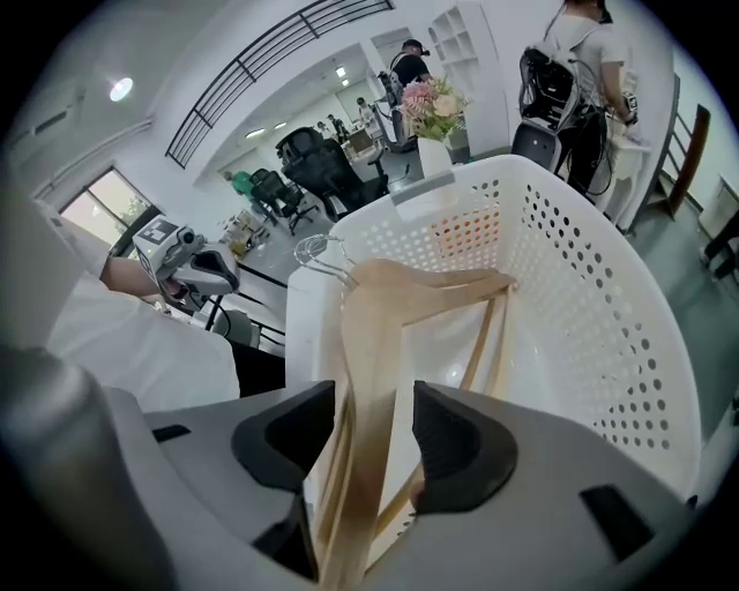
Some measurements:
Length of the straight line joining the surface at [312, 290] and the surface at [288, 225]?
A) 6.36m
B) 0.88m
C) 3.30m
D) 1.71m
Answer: C)
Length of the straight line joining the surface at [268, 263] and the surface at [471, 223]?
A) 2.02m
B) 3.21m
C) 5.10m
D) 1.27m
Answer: B)
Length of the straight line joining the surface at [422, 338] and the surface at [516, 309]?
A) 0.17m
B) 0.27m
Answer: A)
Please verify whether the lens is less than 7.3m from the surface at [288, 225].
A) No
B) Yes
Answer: B)
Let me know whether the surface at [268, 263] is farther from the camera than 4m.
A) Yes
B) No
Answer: B)
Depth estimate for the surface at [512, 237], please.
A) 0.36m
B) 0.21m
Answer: B)
